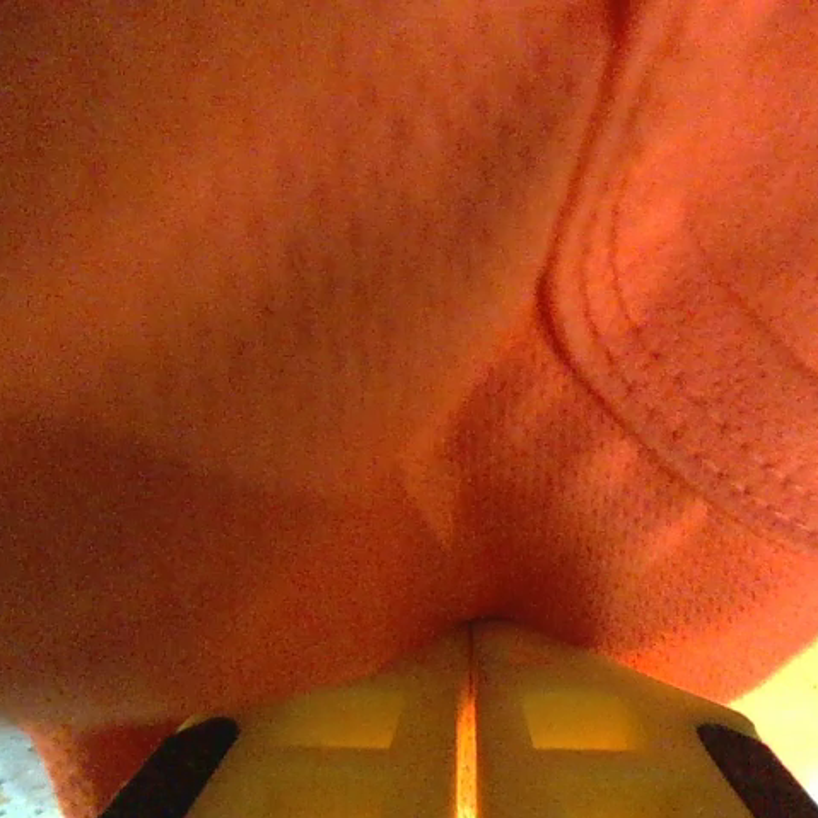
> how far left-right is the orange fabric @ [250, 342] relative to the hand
0.022 metres to the left.
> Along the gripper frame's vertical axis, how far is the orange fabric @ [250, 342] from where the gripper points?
0.048 metres up.
